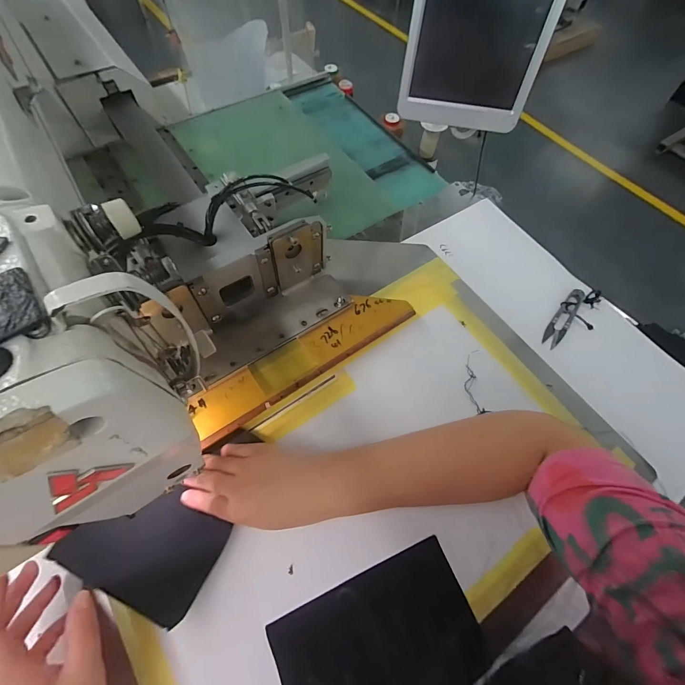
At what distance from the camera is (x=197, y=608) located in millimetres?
302

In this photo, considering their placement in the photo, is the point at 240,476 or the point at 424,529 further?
the point at 424,529

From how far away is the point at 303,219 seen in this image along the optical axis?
14.12 inches

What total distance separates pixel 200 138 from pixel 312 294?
388mm

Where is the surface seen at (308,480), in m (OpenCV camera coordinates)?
(-0.031, 0.127, 0.323)

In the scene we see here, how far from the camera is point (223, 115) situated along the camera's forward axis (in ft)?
2.03

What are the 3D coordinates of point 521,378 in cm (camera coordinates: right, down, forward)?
(21.3, 4.3, 41.8)

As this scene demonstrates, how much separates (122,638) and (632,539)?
401 mm

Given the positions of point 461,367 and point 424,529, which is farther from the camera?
point 461,367

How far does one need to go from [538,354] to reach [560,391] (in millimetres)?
50

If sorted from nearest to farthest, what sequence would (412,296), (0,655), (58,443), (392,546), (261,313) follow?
(58,443) < (0,655) < (392,546) < (261,313) < (412,296)

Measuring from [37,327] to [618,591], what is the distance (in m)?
0.36

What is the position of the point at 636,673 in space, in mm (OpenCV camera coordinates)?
(175, 197, 209)

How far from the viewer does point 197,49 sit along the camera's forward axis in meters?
0.68

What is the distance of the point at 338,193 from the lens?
1.781 feet

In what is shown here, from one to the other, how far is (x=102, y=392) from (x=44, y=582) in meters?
0.27

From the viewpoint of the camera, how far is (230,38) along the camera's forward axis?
68.8 centimetres

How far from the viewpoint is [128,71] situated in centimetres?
52.9

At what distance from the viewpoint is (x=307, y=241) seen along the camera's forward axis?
0.38 m

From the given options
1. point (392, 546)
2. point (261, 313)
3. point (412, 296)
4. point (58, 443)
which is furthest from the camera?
point (412, 296)

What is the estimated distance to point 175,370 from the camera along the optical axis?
257 mm

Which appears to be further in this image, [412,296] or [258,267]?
[412,296]

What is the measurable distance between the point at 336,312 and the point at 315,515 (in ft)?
0.71
